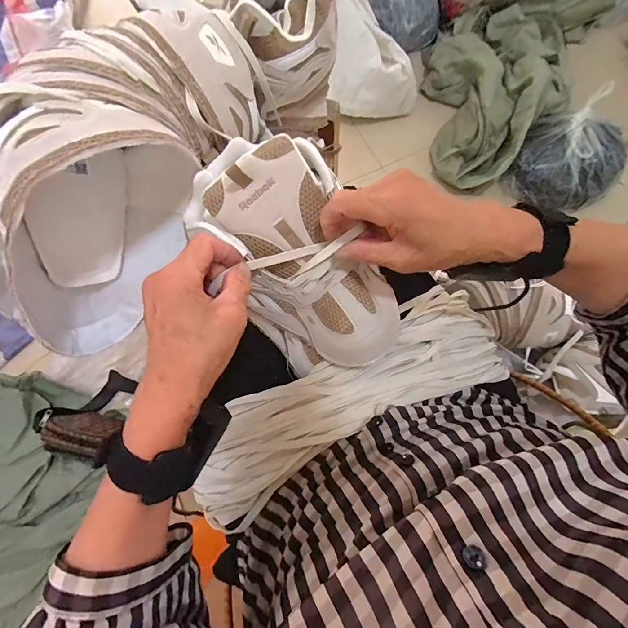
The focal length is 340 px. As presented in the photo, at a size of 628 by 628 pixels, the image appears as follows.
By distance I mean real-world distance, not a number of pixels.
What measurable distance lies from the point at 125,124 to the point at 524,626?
15.51 inches

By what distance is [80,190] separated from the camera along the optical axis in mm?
309

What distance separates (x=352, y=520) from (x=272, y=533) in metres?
0.12

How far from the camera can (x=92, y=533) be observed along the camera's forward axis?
20.4 centimetres

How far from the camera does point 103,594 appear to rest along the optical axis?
20.0cm

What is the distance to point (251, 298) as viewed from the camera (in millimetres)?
339

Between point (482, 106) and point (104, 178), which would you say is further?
point (482, 106)

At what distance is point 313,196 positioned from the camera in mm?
283

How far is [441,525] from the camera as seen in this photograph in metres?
0.19

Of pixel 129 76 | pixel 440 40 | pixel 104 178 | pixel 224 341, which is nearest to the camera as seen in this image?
pixel 224 341

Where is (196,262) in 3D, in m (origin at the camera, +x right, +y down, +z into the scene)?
(-0.080, -0.035, 0.234)

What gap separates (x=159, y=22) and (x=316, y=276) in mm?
262

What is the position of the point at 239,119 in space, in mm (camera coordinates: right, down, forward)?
(-74, -191, 336)

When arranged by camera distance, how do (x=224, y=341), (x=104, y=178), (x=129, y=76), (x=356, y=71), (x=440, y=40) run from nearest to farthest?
(x=224, y=341) → (x=129, y=76) → (x=104, y=178) → (x=356, y=71) → (x=440, y=40)

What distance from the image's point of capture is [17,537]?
747 mm

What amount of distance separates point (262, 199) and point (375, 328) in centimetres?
14.7

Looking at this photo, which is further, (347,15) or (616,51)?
(616,51)

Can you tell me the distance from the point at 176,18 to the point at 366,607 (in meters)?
0.47

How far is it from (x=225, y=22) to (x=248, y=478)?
17.06 inches

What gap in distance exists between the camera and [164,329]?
8.66 inches

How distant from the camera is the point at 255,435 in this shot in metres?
0.34

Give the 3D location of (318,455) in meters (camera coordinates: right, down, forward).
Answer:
(0.004, 0.140, 0.338)

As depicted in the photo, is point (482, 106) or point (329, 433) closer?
point (329, 433)
